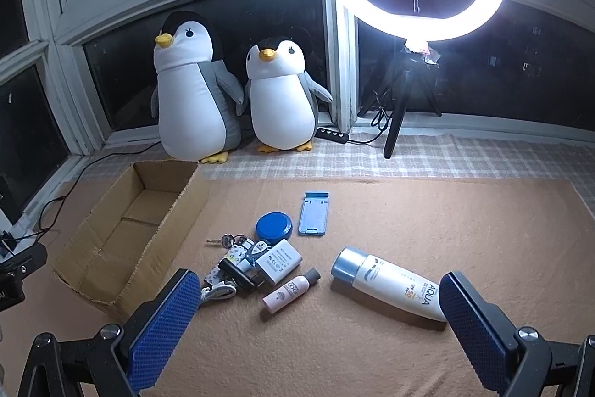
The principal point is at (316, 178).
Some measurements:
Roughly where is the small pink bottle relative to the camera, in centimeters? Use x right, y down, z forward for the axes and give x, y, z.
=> (-3.0, 11.1, 29.4)
